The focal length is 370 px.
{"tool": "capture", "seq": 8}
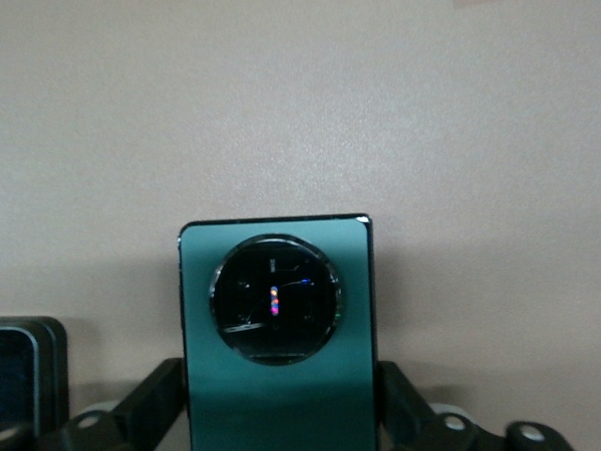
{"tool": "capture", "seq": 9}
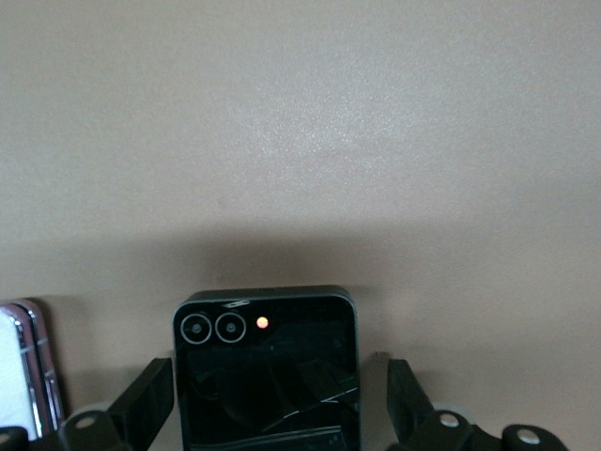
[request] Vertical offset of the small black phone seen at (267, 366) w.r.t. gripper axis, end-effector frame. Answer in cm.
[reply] 1.3 centimeters up
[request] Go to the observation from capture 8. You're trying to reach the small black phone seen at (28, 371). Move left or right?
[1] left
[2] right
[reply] [1] left
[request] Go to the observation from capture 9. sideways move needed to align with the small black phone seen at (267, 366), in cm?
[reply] 0.3 centimeters to the left
